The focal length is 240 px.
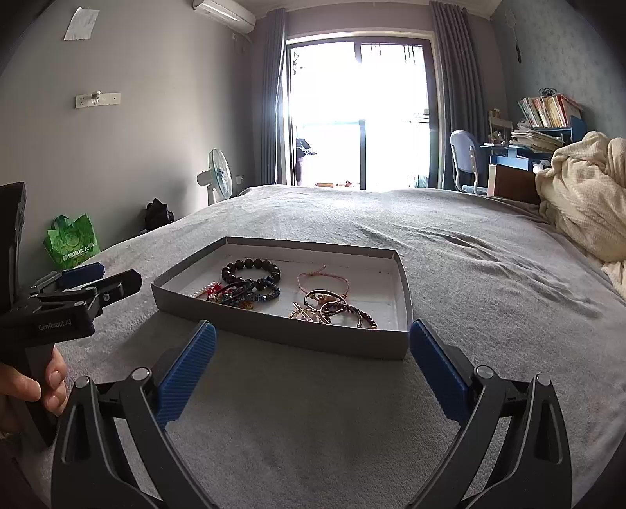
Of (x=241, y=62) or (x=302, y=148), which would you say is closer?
(x=241, y=62)

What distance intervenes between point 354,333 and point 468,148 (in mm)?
1398

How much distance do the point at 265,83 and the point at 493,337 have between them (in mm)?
2837

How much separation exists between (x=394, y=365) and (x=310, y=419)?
3.50 inches

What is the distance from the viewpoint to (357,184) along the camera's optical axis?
2766 mm

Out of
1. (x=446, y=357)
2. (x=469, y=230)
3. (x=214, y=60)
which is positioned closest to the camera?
(x=446, y=357)

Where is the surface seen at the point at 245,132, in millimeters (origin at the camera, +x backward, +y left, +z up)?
(-2343, 717, 1375)

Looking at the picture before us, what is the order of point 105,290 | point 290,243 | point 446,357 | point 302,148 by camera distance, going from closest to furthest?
1. point 446,357
2. point 105,290
3. point 290,243
4. point 302,148

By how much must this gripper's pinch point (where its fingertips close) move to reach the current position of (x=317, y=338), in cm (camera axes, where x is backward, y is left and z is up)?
(-7.2, -0.6, -3.4)

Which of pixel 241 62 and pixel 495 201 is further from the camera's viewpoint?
pixel 241 62

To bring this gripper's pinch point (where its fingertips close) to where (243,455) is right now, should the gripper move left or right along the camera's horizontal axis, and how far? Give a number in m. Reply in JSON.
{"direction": "left", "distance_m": 0.044}

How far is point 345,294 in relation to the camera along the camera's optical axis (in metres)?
0.29

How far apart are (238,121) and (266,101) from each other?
383 mm

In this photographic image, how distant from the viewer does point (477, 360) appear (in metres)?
0.17

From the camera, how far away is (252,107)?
2.29 metres

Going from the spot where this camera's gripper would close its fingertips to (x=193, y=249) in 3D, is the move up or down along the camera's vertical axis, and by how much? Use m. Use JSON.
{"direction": "up", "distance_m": 0.052}

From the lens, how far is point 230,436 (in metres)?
0.12

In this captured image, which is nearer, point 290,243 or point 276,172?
point 290,243

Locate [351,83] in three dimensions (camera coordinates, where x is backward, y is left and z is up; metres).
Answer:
(-2.263, -0.487, 2.026)

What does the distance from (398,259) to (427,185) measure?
7.930 ft

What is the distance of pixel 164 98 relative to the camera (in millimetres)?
1254

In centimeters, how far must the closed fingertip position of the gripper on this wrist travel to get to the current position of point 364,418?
8.9

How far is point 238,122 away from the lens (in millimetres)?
2186

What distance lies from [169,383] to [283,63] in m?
2.99

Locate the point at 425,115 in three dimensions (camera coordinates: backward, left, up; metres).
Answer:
(-2.030, -1.238, 1.512)

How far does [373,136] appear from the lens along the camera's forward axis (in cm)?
241.4

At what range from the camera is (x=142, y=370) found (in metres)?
0.06
